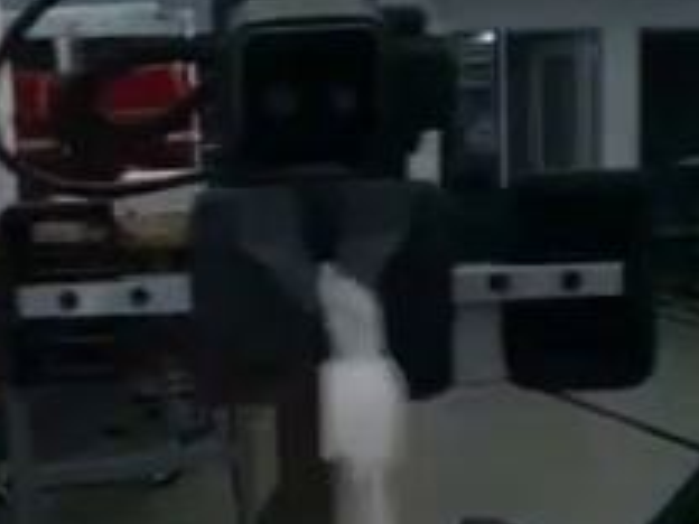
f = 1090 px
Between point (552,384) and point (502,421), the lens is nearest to point (552,384).
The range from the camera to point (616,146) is 563 cm.
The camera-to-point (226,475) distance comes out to 356 cm.
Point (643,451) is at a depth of 387 cm.
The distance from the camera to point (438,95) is 33 cm.
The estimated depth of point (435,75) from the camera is 33 cm.
